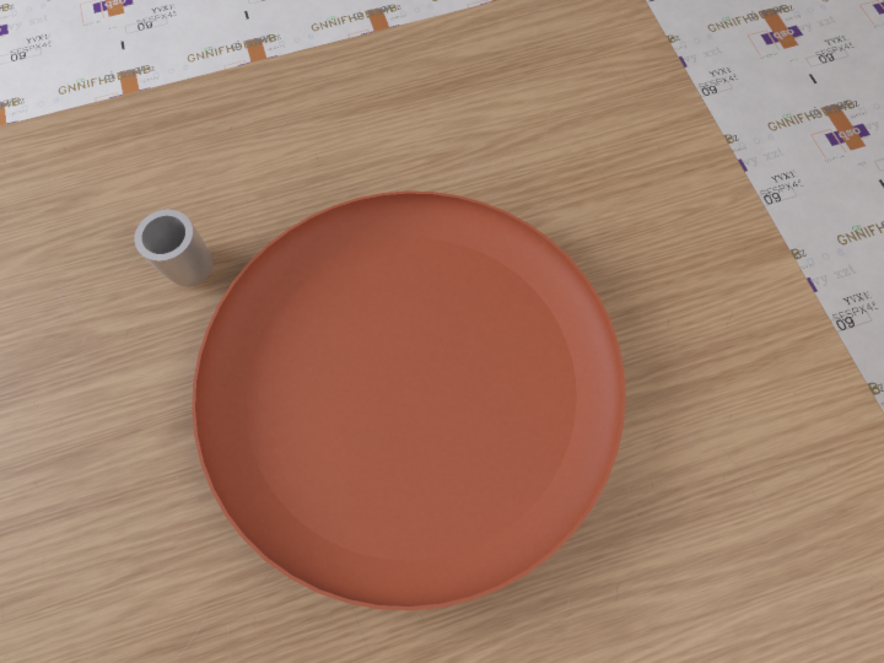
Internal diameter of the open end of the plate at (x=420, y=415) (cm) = 22.4
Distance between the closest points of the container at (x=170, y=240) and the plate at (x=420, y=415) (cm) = 2.5
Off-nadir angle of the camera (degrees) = 21
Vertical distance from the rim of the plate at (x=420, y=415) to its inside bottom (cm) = 1.7
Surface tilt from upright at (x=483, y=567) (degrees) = 63
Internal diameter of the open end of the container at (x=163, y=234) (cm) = 2.4
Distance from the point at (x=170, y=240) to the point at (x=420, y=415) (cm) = 18.0
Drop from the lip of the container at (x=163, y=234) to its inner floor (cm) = 3.6
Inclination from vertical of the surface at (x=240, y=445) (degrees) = 70
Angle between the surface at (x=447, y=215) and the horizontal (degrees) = 34
